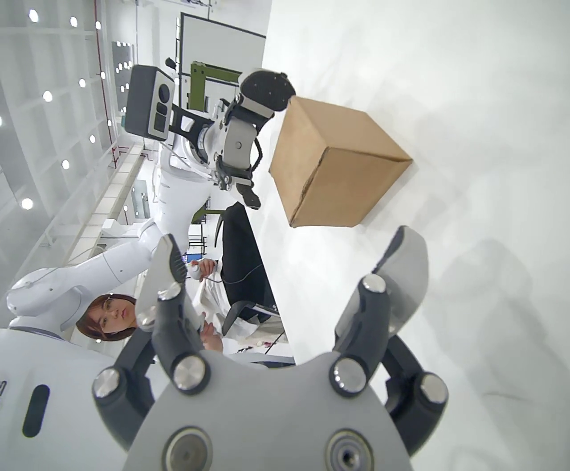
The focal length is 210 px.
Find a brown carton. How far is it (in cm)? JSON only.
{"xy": [335, 162], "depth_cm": 15.0}
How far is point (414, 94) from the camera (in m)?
0.162
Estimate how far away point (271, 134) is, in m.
0.468
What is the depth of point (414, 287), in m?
0.077
